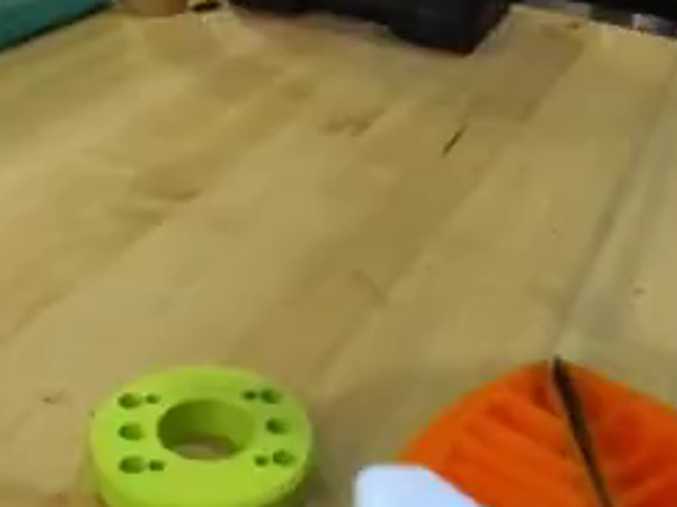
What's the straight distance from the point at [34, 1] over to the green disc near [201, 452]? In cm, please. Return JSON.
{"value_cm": 51.5}
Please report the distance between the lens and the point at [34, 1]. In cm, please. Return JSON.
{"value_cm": 80.1}
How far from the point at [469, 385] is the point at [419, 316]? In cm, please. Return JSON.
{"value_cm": 5.8}
